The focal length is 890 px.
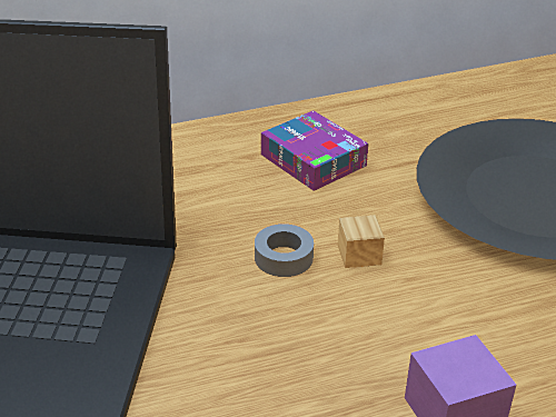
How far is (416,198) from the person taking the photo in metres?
0.915

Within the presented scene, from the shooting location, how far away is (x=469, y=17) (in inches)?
50.36

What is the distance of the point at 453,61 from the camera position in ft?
4.310

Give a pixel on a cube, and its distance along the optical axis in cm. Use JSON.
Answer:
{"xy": [360, 241], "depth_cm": 80.9}

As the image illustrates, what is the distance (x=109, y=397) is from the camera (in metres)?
0.680

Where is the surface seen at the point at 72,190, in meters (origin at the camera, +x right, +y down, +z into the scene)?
(-0.187, -0.016, 0.807)

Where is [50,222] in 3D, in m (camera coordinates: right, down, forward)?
(-0.213, 0.013, 0.827)

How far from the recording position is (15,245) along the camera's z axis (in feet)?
2.718

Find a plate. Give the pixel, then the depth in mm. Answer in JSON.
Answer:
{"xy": [545, 189], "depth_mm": 923}

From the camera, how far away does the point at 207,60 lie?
3.840 feet

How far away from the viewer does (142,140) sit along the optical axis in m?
0.774

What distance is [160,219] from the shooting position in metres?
0.813
